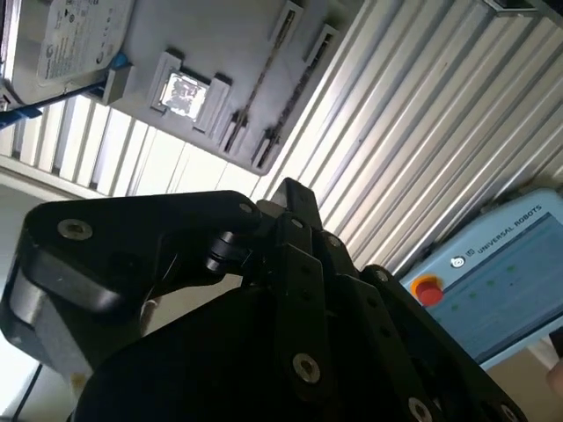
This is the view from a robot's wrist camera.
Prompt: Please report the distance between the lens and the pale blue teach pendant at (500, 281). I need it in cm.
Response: That's 42.4 centimeters.

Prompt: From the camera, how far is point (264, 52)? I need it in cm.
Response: That's 31.0 centimeters.

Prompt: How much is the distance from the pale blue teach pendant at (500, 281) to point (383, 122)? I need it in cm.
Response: I'd say 25.3 centimeters.

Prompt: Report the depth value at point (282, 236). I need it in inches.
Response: 4.3 inches.

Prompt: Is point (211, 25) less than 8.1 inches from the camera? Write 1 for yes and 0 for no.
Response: 0

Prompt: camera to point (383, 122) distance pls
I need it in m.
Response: 0.354 meters from the camera.

